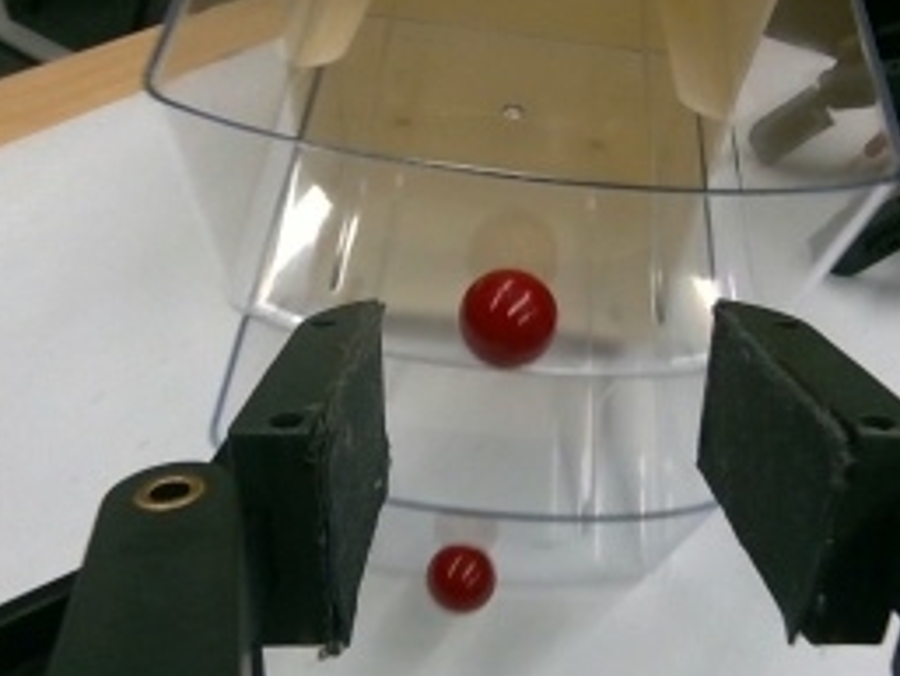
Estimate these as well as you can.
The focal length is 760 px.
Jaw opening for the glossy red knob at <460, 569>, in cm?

Best guess: 1.6 centimetres.

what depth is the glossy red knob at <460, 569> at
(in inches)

I'd say 7.1 inches.

